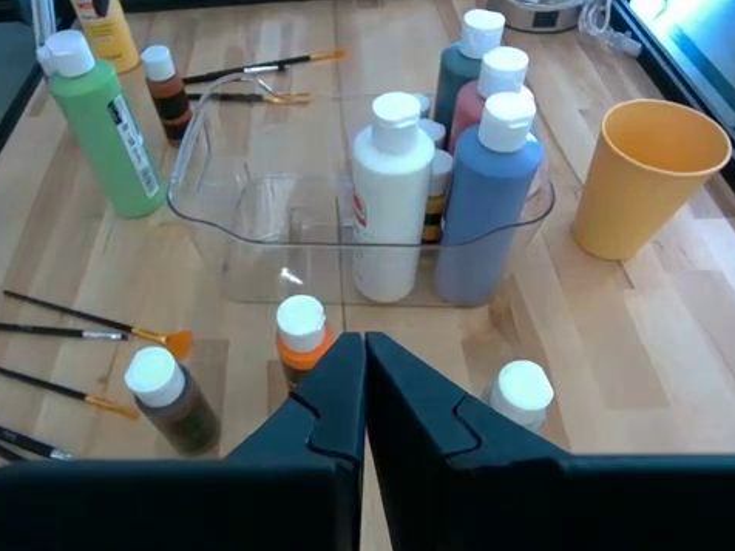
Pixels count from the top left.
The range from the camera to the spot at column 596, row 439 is 34.0 cm.
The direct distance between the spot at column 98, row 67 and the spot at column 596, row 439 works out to 43.8 cm.
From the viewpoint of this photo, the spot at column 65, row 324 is 38.2 cm away.
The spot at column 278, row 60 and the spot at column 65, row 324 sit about 40.0 cm from each other.
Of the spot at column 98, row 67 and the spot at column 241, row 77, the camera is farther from the spot at column 241, row 77.
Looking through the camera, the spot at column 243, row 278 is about 38.2 cm away.
